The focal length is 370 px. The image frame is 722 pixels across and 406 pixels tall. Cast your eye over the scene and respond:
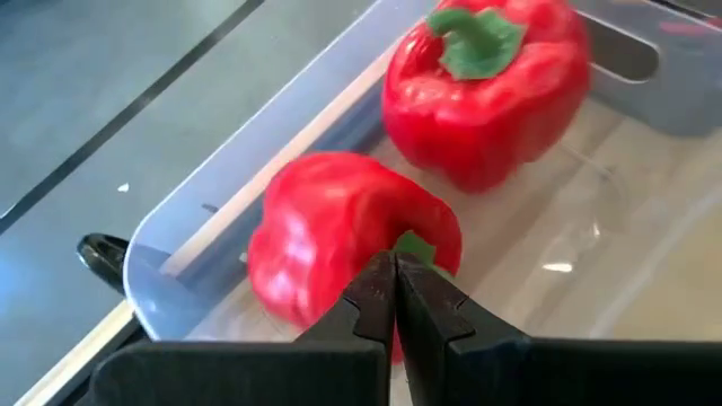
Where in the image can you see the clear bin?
[214, 181]

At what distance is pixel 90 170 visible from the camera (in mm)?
1416

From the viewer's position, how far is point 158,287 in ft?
0.589

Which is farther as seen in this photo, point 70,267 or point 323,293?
point 70,267

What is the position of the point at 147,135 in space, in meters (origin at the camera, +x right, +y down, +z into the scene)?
(-0.845, -0.275, 1.417)

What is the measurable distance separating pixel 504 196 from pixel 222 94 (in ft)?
4.694

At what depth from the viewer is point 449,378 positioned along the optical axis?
5.9 cm

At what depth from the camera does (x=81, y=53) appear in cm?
166.7

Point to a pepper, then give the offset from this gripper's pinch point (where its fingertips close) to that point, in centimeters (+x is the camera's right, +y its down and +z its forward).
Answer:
(344, 243), offset (-1.6, -0.8, 0.1)

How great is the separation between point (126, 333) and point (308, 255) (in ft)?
0.461

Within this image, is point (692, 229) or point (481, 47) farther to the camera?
point (692, 229)

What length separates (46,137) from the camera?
5.022ft

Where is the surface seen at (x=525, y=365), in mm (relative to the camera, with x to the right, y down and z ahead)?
(17, 16, 37)

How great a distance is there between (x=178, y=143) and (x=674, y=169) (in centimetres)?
147.7

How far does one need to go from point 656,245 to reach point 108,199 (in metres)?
1.604

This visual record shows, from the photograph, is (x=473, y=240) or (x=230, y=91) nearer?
(x=473, y=240)

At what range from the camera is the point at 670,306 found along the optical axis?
0.161 m

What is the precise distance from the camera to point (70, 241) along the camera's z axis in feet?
4.334

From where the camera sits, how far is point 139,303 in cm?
16.8
